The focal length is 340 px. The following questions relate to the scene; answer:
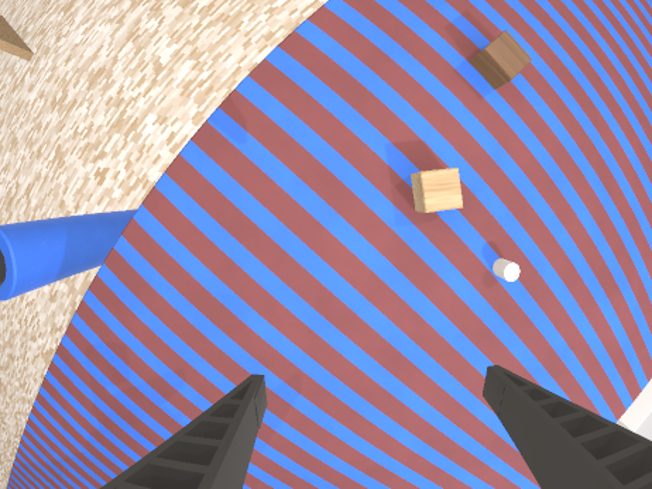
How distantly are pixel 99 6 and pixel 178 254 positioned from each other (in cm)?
130.7

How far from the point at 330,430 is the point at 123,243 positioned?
275 mm

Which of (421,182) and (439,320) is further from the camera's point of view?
(439,320)

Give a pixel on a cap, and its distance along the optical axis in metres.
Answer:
(505, 269), 0.268 metres

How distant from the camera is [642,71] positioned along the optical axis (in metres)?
0.259

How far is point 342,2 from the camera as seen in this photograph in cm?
25.8

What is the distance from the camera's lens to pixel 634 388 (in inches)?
12.45

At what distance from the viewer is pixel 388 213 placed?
0.931ft

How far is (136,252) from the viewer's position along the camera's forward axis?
0.942 ft

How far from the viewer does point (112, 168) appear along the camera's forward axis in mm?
965

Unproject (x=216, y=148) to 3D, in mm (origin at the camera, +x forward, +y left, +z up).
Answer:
(276, 93, 82)

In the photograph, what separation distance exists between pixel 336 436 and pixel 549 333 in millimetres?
249

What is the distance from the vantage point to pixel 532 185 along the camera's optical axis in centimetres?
28.0

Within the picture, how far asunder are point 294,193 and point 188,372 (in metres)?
0.202

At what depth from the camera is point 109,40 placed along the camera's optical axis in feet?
2.955

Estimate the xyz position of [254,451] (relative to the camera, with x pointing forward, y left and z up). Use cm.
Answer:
(31.7, 7.7, -22.2)

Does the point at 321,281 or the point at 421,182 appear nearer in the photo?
the point at 421,182

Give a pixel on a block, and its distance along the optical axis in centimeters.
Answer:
(436, 190), 25.0 centimeters
